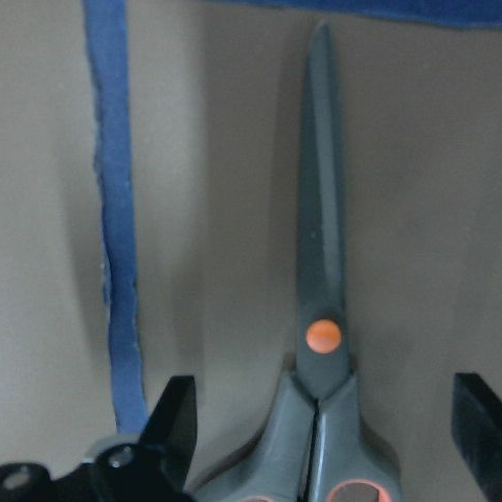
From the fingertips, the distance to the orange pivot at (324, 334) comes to 0.039 meters.
